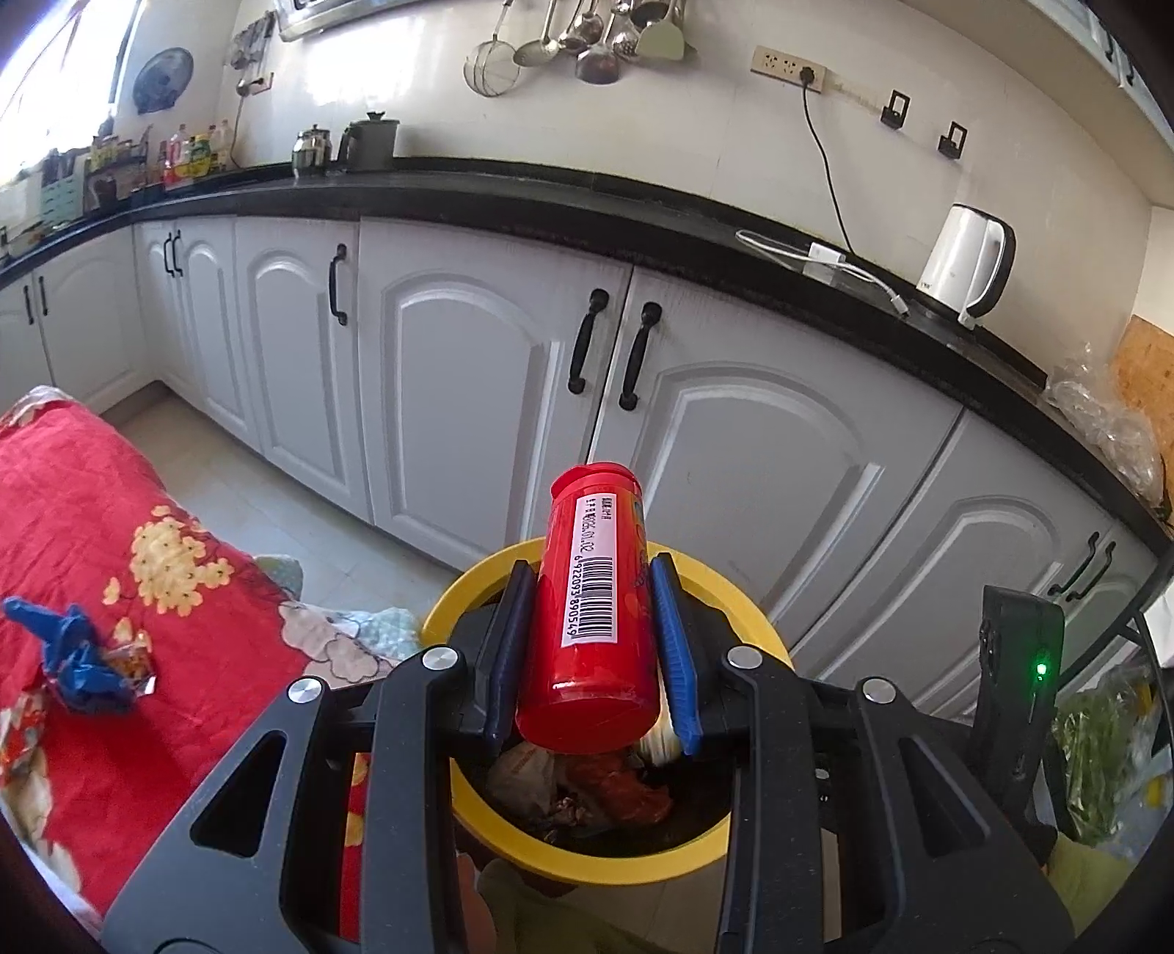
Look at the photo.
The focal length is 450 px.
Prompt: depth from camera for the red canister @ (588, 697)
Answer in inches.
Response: 3.1 inches

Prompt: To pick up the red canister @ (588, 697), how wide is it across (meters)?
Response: 0.027 meters

